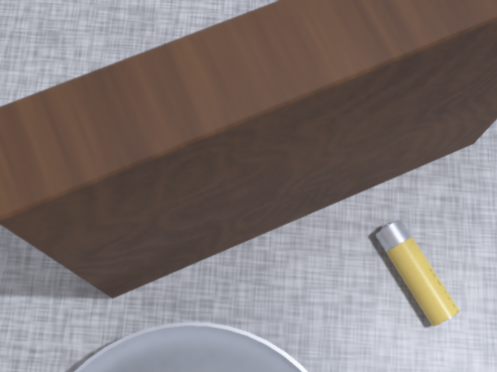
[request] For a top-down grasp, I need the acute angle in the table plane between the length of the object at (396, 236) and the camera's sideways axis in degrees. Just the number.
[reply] 61
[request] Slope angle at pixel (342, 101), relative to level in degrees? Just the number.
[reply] 90
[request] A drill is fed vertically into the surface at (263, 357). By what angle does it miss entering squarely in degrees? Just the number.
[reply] 52
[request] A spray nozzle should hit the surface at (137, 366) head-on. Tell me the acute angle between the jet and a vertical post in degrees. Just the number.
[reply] 40
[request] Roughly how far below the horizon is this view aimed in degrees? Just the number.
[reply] 73
